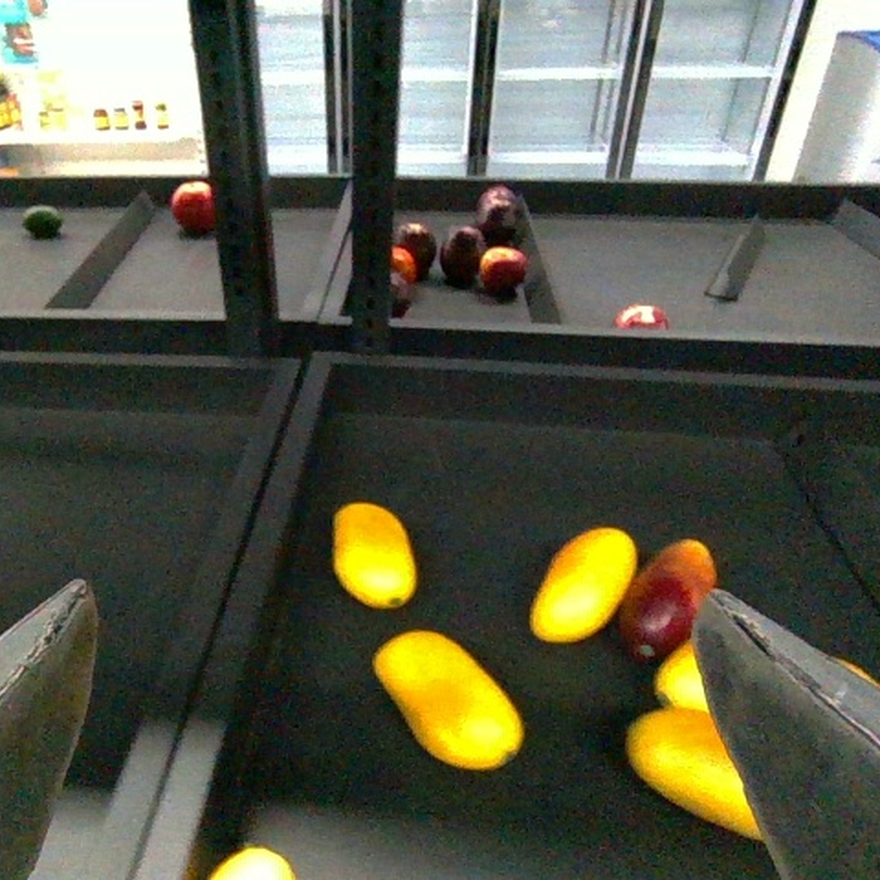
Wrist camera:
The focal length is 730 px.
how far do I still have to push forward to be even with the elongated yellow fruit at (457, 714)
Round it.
about 25 centimeters
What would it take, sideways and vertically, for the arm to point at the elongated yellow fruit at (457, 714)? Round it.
right 7 centimeters, down 32 centimeters
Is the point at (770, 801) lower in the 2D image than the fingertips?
yes
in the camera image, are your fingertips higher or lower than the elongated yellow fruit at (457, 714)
higher
